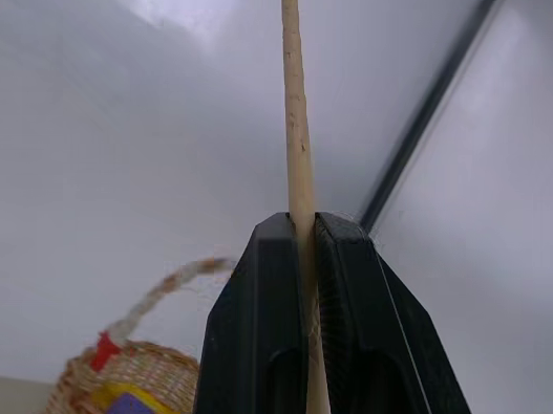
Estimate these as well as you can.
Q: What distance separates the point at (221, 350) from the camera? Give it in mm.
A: About 62 mm
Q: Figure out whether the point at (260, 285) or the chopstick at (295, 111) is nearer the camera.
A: The point at (260, 285)
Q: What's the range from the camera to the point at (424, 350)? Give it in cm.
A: About 6.3 cm
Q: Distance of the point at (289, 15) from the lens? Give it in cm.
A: About 12.7 cm
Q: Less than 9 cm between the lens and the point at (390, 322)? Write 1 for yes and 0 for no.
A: 1
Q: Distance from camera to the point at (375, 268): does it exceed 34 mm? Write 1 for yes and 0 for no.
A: 1
